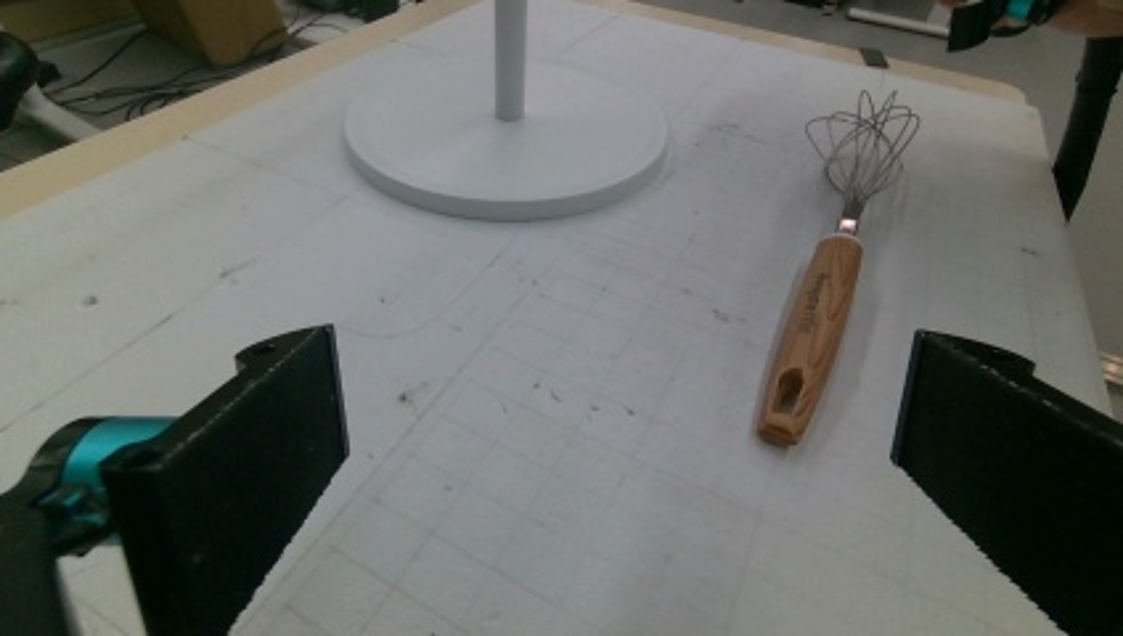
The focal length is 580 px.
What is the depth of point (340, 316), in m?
0.26
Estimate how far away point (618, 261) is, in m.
0.29
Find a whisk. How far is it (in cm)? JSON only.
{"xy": [859, 139], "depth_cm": 41.1}
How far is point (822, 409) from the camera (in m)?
0.23
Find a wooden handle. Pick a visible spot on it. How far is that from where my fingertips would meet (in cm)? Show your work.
Where the fingertips would meet: at (610, 356), depth ≈ 11.4 cm
Wooden handle: at (801, 364), depth ≈ 22.8 cm
Ahead = object depth − fingertip depth = 22.8 − 11.4 = 11.4 cm
Right of the fingertips ≈ 8.6 cm
Down from the fingertips ≈ 1.1 cm
Distance = √(ahead² + right² + down²) = √(11.4² + 8.6² + 1.1²) = 14.3 cm
